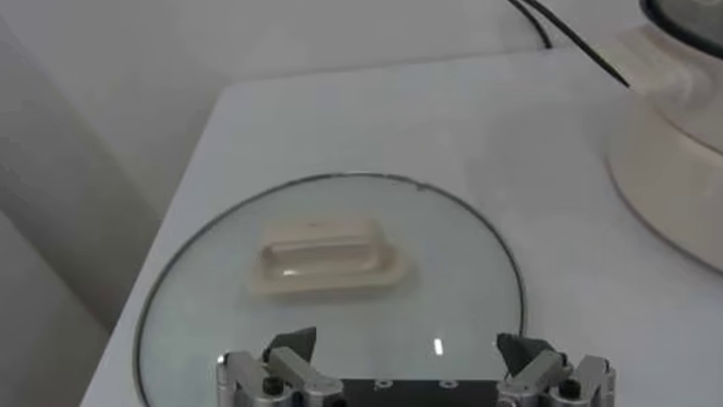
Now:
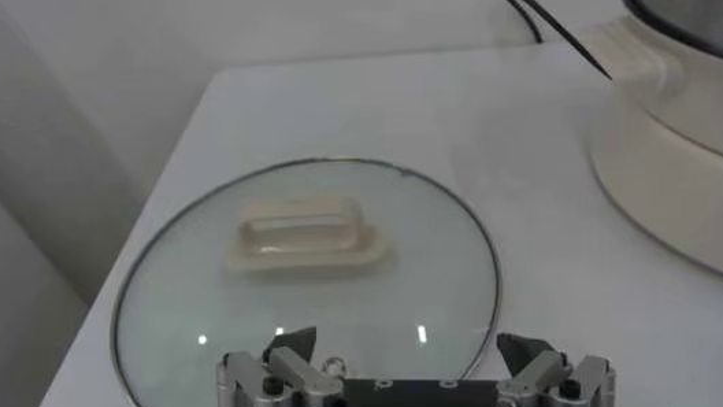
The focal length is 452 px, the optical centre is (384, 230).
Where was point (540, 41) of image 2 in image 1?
[549, 47]
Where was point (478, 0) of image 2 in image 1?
[487, 9]
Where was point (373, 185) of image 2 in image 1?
[389, 200]
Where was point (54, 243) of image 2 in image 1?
[68, 260]
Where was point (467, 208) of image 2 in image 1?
[486, 222]
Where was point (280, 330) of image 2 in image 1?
hidden
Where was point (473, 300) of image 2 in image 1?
[496, 317]
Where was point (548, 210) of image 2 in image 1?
[567, 221]
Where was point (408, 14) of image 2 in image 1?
[417, 25]
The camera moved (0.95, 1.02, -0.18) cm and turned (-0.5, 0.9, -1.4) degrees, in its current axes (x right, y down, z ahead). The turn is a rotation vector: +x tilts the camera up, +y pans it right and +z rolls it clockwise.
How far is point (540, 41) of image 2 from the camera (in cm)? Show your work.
Match in image 1: (549, 47)
Lens distortion: small
Corrected for the turn = (549, 47) rotated by (0.5, -0.9, 1.4) degrees = (546, 47)
Disparity in x = 546 - 540 = 6 px, too small to triangulate
Estimated depth ≈ 62.3 cm
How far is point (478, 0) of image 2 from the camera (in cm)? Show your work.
Match in image 1: (487, 9)
Lens distortion: small
Corrected for the turn = (487, 9) rotated by (0.5, -0.9, 1.4) degrees = (485, 7)
Disparity in x = 485 - 478 = 7 px, too small to triangulate
Estimated depth ≈ 58.5 cm
